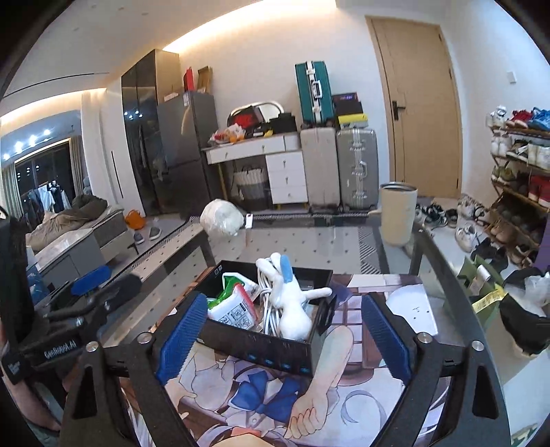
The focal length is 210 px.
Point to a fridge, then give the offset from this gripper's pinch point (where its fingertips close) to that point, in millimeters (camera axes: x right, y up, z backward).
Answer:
(185, 151), offset (-1035, 938, -1764)

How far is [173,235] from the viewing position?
1.880 metres

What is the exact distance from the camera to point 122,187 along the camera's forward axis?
2.452 meters

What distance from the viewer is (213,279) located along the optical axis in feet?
1.004

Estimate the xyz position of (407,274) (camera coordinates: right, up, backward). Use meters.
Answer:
(0.219, -0.065, -0.330)

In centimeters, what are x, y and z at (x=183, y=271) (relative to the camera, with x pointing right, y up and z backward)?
(-25.0, -8.3, -47.1)

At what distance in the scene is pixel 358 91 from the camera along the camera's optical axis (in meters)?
1.654

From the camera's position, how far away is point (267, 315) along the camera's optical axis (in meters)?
0.220

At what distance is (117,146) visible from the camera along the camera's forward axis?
2156 millimetres

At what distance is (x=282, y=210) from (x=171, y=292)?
170.0cm

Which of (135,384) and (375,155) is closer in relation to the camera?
(135,384)

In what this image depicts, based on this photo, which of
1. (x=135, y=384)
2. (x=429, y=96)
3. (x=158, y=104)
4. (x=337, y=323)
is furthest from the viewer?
(x=158, y=104)

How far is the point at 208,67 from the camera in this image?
1793 mm

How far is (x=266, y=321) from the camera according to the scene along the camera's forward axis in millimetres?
217

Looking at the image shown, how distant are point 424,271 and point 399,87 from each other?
216.8cm

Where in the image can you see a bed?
[71, 226]

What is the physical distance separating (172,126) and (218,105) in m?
0.636

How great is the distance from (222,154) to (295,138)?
2.353 feet

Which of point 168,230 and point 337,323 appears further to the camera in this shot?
point 168,230
